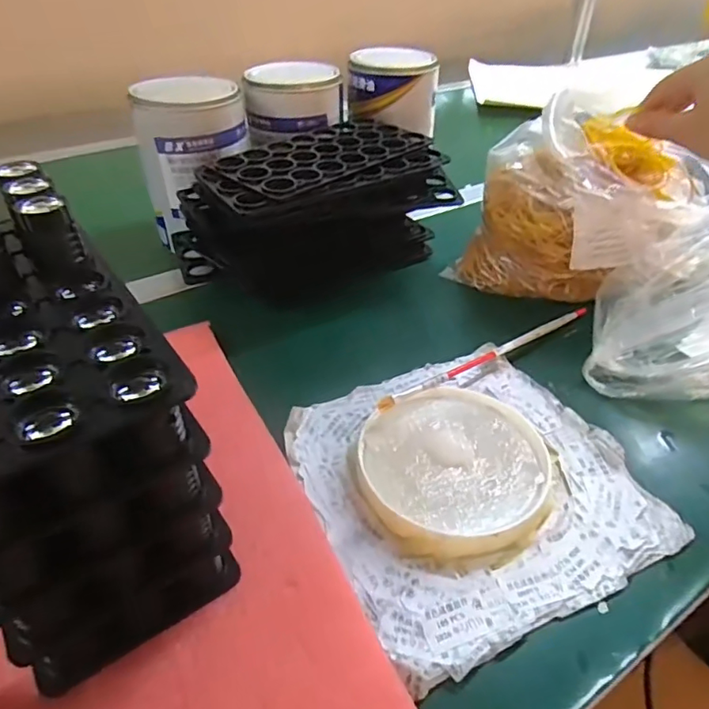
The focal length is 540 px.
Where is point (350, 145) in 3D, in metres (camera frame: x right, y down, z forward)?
(-0.003, -0.191, 0.488)

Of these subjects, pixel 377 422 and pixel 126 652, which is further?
pixel 377 422

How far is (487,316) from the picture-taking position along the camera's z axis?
57.7cm

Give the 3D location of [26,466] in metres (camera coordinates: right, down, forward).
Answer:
(-0.112, 0.038, 0.182)

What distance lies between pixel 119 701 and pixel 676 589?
11.28 inches

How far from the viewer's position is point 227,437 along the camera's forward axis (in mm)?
342

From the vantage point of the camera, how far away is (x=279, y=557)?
29.2cm

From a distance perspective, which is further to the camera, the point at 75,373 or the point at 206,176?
the point at 206,176

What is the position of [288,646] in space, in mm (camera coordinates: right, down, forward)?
(-32, 142, 259)

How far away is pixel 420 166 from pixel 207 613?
0.39 meters

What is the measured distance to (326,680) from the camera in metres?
0.25

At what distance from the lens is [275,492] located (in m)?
0.32

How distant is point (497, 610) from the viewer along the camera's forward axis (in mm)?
281

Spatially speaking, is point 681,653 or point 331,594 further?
point 681,653

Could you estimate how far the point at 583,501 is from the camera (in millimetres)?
333

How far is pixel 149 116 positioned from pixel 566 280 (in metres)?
0.41

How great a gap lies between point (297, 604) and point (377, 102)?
54.0 centimetres

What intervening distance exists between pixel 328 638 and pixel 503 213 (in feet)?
1.22

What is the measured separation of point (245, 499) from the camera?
31.4cm

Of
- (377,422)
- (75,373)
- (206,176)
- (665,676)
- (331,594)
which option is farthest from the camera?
(665,676)

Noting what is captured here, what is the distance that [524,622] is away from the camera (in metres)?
0.28

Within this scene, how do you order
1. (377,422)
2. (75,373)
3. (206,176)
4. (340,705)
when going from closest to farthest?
(75,373) < (340,705) < (377,422) < (206,176)

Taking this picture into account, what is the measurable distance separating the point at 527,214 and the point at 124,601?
0.41 meters
